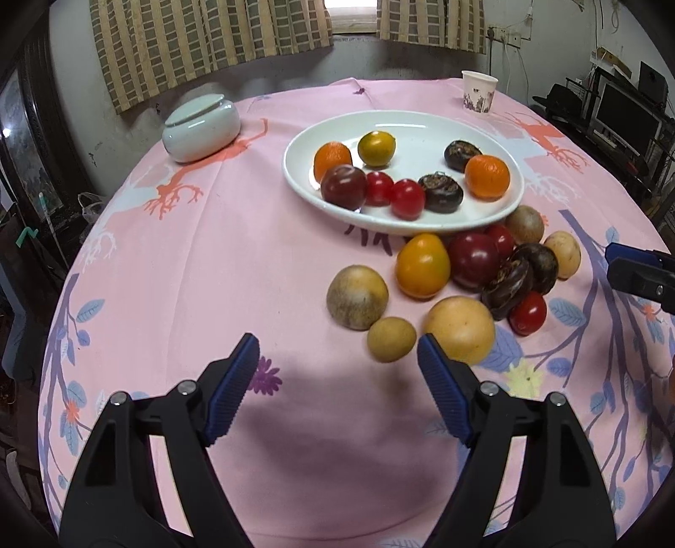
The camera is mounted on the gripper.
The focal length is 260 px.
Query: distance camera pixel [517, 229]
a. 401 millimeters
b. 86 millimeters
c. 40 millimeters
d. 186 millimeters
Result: d. 186 millimeters
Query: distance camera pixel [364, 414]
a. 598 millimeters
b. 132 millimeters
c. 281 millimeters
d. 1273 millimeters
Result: b. 132 millimeters
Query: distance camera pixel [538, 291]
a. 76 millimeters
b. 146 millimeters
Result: b. 146 millimeters
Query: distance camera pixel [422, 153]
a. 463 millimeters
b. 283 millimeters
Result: b. 283 millimeters
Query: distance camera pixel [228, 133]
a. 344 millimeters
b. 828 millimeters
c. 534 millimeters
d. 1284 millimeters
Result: a. 344 millimeters
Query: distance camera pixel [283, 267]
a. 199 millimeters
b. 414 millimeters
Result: a. 199 millimeters
